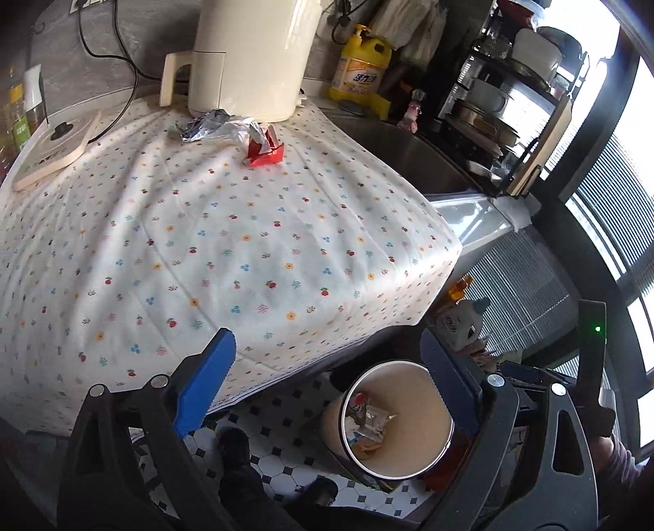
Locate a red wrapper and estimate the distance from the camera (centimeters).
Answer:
(267, 157), 29.8 centimeters

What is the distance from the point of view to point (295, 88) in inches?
14.69

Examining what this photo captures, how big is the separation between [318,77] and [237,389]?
753mm

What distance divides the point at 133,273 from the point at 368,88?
0.713 metres

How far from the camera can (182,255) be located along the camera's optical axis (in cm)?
20.0

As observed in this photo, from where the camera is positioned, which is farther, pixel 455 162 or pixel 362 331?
pixel 455 162

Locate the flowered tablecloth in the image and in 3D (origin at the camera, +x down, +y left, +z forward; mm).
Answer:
(229, 245), at (-15, 90, 221)

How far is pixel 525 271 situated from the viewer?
2.167 feet

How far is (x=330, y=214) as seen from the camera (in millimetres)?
287

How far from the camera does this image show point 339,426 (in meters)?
0.349

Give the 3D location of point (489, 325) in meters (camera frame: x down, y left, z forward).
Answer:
(0.248, -0.635, 0.806)

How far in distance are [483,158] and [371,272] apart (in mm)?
566

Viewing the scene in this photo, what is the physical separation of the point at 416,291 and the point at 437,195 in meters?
0.182

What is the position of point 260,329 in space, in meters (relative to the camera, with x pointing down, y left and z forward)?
(0.054, 0.052, 0.189)

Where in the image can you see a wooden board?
[53, 151]

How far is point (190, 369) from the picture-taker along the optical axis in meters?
0.075

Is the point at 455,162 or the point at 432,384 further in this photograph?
the point at 455,162

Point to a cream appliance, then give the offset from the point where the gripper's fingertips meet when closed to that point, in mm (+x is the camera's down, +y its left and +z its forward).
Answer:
(249, 57), offset (-345, 116, 145)

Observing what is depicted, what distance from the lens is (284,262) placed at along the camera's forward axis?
228 millimetres

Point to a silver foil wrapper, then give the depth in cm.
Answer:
(217,127), 30.1 cm

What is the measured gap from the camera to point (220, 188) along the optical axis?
0.266 metres

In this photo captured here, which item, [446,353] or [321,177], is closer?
[446,353]
